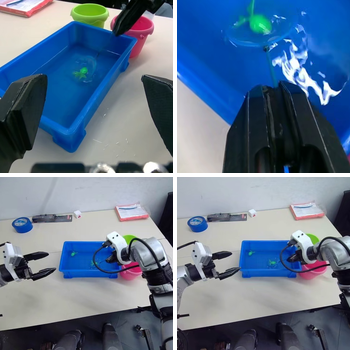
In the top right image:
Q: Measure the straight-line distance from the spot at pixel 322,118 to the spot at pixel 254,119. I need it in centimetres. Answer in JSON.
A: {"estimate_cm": 2}
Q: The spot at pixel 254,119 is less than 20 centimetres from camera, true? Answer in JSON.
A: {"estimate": true}
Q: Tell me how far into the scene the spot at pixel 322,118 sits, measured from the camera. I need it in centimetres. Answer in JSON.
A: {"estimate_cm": 6}
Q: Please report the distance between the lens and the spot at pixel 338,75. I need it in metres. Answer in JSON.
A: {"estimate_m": 0.18}
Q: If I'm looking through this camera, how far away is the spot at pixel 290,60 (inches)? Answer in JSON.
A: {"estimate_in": 7}
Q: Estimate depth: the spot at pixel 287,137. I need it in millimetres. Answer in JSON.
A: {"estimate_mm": 62}
